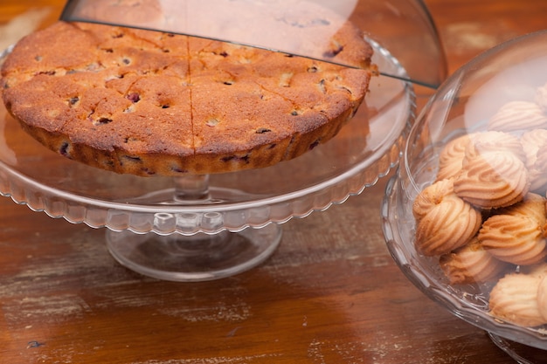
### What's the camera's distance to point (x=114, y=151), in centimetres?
86.5 centimetres.

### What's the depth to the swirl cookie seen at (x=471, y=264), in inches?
32.2 inches.

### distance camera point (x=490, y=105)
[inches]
34.4 inches.

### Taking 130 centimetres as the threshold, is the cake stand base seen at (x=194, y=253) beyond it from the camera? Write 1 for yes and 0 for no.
0

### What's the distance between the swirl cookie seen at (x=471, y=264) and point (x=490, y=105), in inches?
4.9 inches.

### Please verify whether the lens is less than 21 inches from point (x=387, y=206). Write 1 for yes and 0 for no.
0

